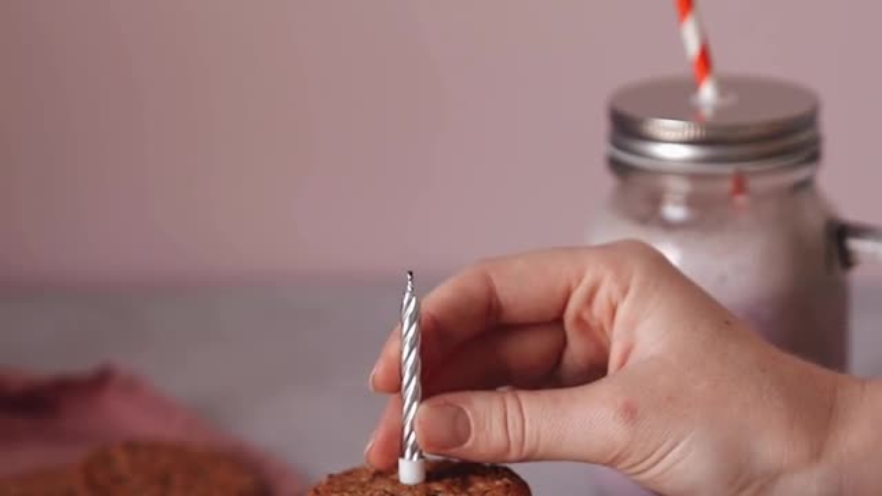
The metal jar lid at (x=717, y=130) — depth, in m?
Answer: ~0.89 m
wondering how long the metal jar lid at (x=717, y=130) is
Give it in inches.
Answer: ~3 in
